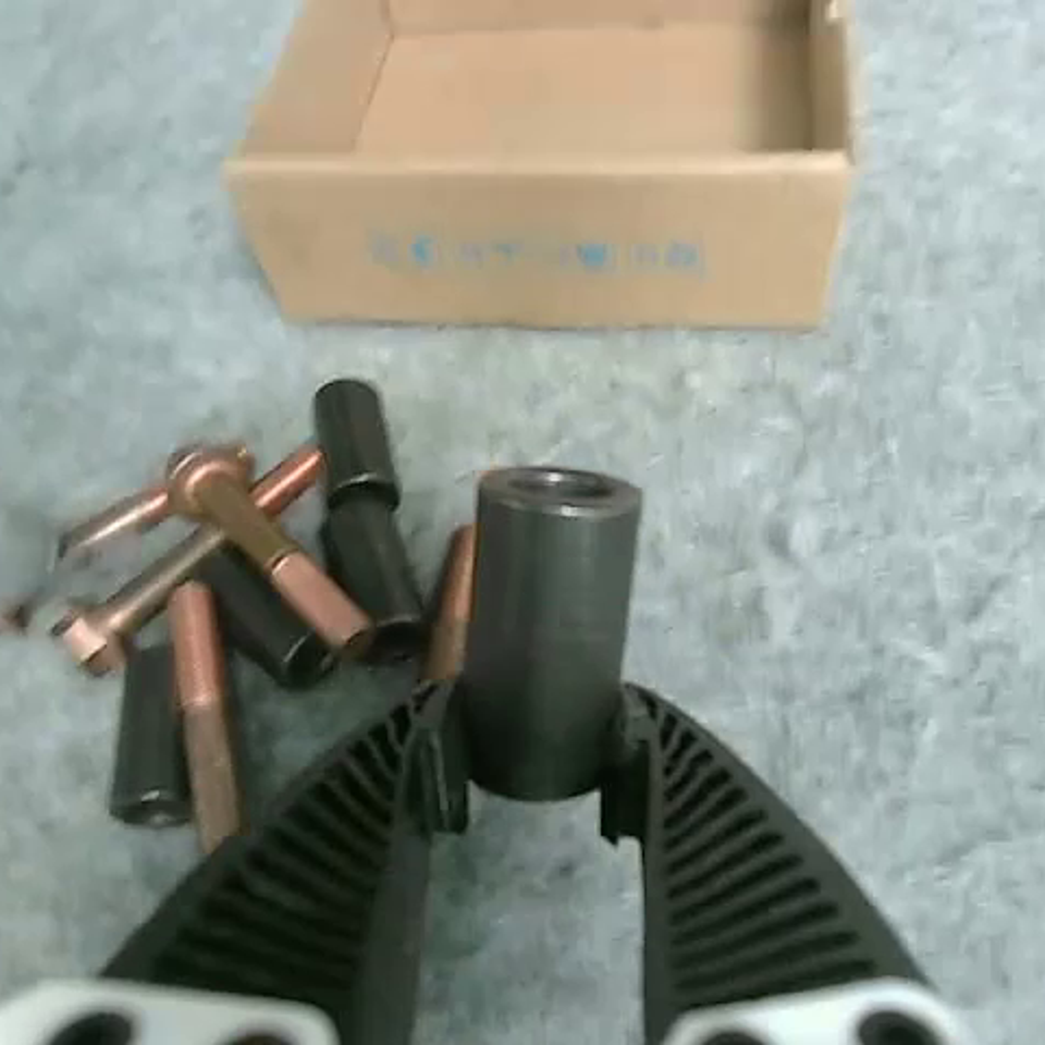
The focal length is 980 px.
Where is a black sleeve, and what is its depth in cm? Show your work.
Location: (554, 623)
Edge pixels: (470, 627), (626, 640)
Span in pixels = sqrt((626 - 470)^2 + (640 - 627)^2) = 157 px
True span ≈ 1.8 cm
Depth = focal length * true span / span in pixels = 980 * 1.8 / 157 = 11.2 cm
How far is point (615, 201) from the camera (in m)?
0.225
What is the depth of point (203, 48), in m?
0.364
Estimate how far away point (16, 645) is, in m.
0.228
